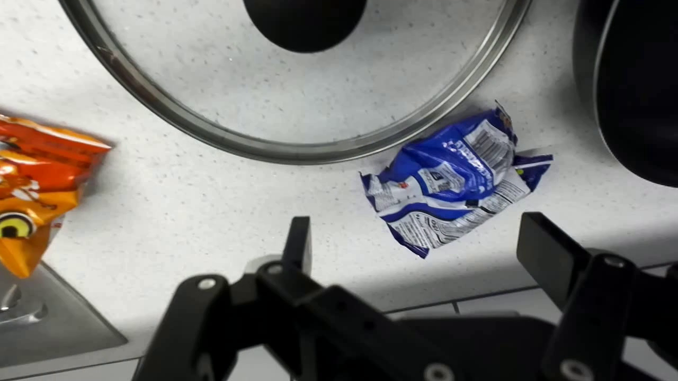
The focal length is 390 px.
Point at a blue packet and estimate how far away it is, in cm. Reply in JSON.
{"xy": [450, 186], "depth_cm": 28.8}
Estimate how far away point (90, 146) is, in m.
0.28
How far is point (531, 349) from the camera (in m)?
0.08
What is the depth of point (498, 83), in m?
0.29
